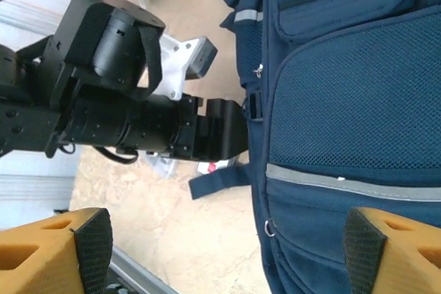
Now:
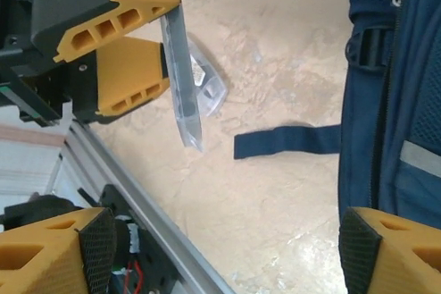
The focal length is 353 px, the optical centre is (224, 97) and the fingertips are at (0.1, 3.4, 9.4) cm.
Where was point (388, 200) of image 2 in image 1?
[264, 203]
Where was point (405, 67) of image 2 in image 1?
[268, 117]
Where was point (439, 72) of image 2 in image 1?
[278, 117]
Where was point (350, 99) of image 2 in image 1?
[252, 143]
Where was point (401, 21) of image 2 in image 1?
[262, 88]
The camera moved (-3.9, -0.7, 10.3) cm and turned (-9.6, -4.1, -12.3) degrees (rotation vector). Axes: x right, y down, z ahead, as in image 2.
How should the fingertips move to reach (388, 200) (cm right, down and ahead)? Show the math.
Match in image 1: (264, 203)
Lens distortion: small
Without the rotation = (264, 203) rotated by (9.6, 4.1, 12.3) degrees = (271, 151)
Shift in x = 271 - 388 = -117 px
Pixels from centre = 271 - 224 = 47 px
Depth = (focal length × move right - pixels from centre × move ahead) / shift = (353 × (-3.9) - 47 × 10.3) / (-117) = (-1376.7 - 484.1) / (-117) = -1860.8 / (-117) = 15.9 cm
Right of the camera = (x - centre x) × depth / focal length = (388 - 224) × 15.9 / 353 = 7.4 cm
Down from the camera = (y - centre y) × depth / focal length = (200 - 97) × 15.9 / 353 = 4.6 cm
From the fingertips = (right, down, depth) - fingertips = (7.4, 4.6, 15.9) - (0.1, 3.4, 9.4) = (7.3, 1.2, 6.5) cm
Between the fingers? no
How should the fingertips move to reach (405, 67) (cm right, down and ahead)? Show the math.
Match in image 1: (268, 117)
Lens distortion: small
Without the rotation = (268, 117) rotated by (9.6, 4.1, 12.3) degrees = (295, 70)
Shift in x = 295 - 405 = -110 px
Pixels from centre = 295 - 224 = 71 px
Depth = (focal length × move right - pixels from centre × move ahead) / shift = (353 × (-3.9) - 71 × 10.3) / (-110) = (-1376.7 - 731.3) / (-110) = -2108 / (-110) = 19.2 cm
Right of the camera = (x - centre x) × depth / focal length = (405 - 224) × 19.2 / 353 = 9.8 cm
Down from the camera = (y - centre y) × depth / focal length = (67 - 97) × 19.2 / 353 = -1.6 cm
From the fingertips = (right, down, depth) - fingertips = (9.8, -1.6, 19.2) - (0.1, 3.4, 9.4) = (9.7, -5.0, 9.8) cm
Between the fingers? no
